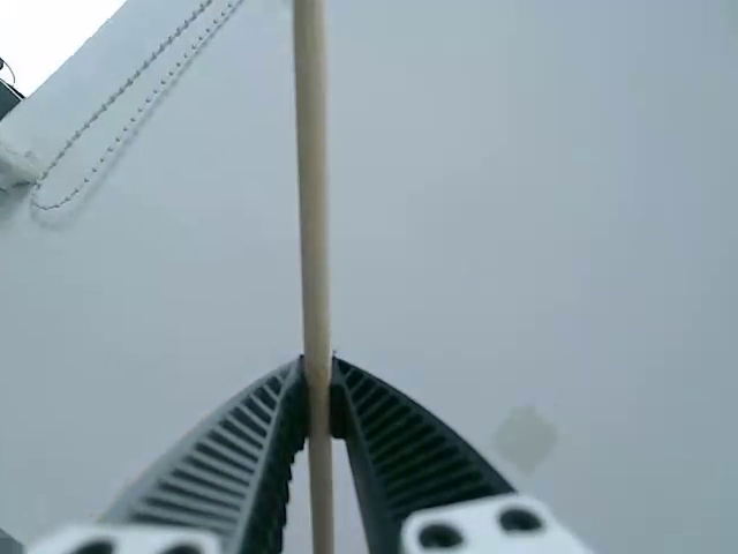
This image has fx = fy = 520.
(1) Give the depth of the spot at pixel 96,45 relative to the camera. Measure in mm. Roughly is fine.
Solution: 551
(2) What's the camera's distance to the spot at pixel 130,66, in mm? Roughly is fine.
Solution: 541
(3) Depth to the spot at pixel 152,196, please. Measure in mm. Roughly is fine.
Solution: 494
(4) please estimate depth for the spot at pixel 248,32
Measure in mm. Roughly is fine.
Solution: 551
